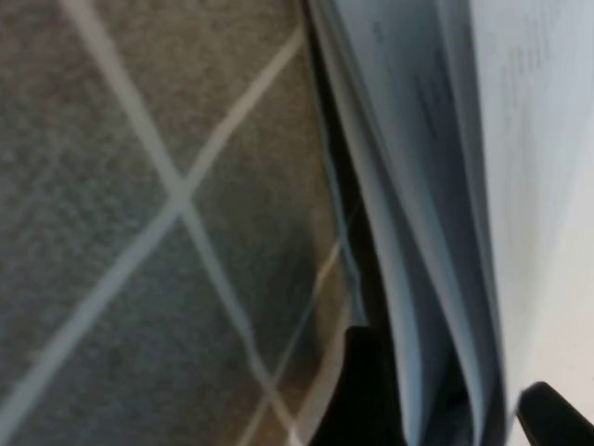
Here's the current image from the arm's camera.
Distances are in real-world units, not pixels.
The point at (294, 55) lies at a distance from the point at (86, 328) of about 0.058 m.
A straight line from the point at (73, 216) to the point at (337, 191) would be 0.070 m long.
Of the point at (161, 426) and the point at (290, 289), the one sitting further away is the point at (290, 289).
The scene depth at the point at (86, 328) is 0.061 m.
